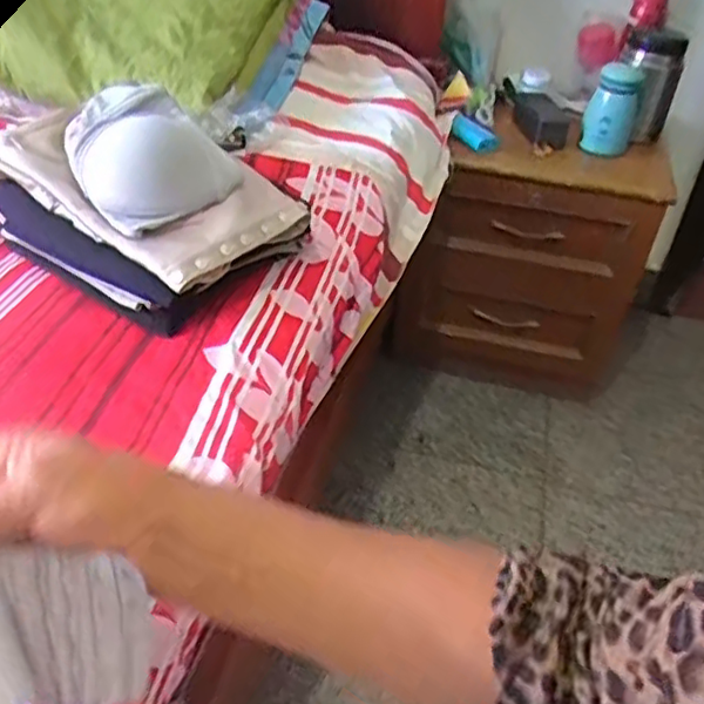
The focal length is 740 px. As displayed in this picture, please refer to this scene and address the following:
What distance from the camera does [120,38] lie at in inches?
40.92

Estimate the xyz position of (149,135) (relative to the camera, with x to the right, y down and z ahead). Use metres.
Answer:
(-0.197, -0.211, 0.719)

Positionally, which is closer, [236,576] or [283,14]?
[236,576]

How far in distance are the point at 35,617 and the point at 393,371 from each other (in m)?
1.07

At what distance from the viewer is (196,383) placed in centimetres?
66.1

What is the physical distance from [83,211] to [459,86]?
2.598ft

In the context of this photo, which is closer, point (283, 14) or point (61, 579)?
point (61, 579)

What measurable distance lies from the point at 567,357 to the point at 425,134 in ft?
1.70

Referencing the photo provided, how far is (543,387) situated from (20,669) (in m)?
1.30

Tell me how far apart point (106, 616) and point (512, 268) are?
1066mm

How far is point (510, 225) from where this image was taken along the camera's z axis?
123.3 cm

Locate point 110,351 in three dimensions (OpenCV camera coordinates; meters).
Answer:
(-0.222, -0.001, 0.679)

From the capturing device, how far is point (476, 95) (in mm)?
1275

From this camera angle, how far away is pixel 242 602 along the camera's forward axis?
0.35 meters

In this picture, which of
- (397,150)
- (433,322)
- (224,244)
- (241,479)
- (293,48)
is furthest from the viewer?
(433,322)

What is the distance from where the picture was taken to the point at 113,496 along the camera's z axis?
32.5 cm

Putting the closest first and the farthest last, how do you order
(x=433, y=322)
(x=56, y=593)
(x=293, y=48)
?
(x=56, y=593)
(x=293, y=48)
(x=433, y=322)

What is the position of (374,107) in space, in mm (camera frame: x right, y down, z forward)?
(36, -382, 1152)

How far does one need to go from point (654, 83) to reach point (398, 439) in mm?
712

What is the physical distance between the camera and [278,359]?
2.322 ft

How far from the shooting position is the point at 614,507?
1.22m

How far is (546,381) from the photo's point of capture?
58.06 inches

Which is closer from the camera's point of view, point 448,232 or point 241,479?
point 241,479
